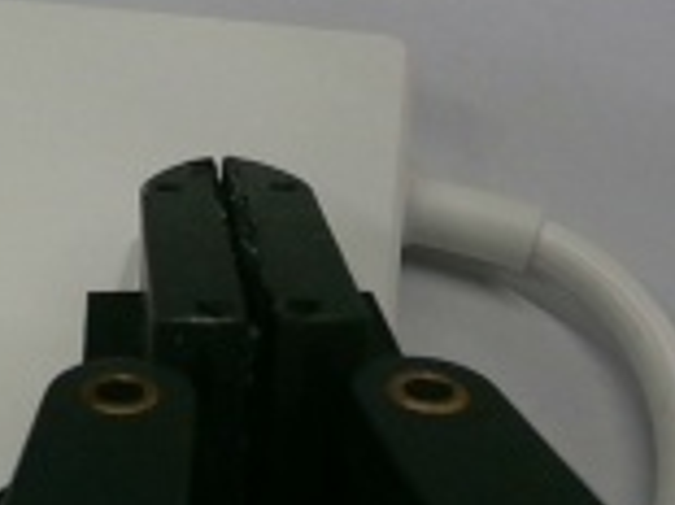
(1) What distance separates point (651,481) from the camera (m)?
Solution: approximately 0.134 m
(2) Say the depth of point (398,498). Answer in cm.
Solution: approximately 6.7 cm
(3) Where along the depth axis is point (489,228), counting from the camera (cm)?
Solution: approximately 14.2 cm
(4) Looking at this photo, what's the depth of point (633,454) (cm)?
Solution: approximately 13.6 cm
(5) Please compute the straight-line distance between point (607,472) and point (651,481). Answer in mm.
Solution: approximately 5 mm
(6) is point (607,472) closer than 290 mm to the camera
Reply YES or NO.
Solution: YES
